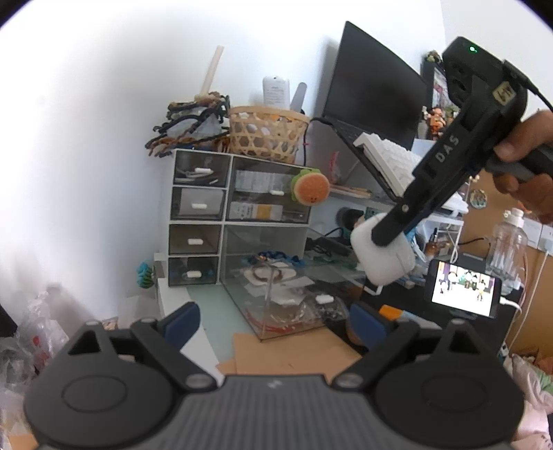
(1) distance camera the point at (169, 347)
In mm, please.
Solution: About 73 mm
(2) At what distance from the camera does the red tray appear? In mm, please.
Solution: Red tray not found
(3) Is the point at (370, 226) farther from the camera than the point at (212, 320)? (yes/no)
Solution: No
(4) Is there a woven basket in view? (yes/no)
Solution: Yes
